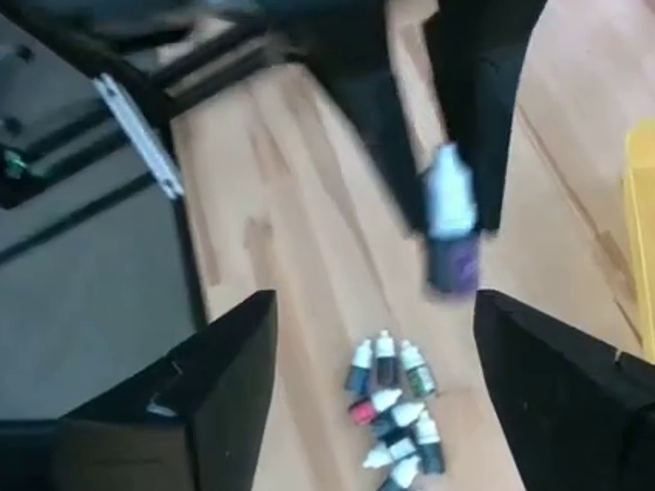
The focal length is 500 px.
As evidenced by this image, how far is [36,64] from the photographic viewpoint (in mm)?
2267

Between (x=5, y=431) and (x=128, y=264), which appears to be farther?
(x=128, y=264)

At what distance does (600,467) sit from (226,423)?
53 mm

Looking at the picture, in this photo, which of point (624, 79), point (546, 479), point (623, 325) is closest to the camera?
point (546, 479)

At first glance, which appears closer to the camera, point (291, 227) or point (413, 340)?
point (413, 340)

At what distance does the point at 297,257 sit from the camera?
0.516m

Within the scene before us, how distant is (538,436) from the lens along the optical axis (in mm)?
86

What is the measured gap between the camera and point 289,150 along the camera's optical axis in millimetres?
559

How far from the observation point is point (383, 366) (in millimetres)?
436

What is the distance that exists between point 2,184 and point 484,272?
62.3 cm

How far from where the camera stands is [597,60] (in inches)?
17.95

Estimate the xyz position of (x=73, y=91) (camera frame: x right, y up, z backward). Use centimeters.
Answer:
(-107.2, 64.9, -210.4)

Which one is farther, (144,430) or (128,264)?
(128,264)

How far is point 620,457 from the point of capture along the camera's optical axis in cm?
6.5

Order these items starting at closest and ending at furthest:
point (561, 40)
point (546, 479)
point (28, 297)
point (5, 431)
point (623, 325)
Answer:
point (5, 431) → point (546, 479) → point (623, 325) → point (561, 40) → point (28, 297)

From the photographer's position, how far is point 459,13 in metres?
0.143

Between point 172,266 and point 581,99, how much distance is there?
4.610ft

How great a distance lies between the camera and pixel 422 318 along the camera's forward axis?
1.478 feet

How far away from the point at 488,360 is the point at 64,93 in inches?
95.33

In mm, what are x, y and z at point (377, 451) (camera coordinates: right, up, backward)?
(42, -171, -419)

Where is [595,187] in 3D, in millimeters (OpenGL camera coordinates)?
(232, 50, -425)

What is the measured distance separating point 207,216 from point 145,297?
3.837ft

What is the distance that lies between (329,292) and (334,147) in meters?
0.158
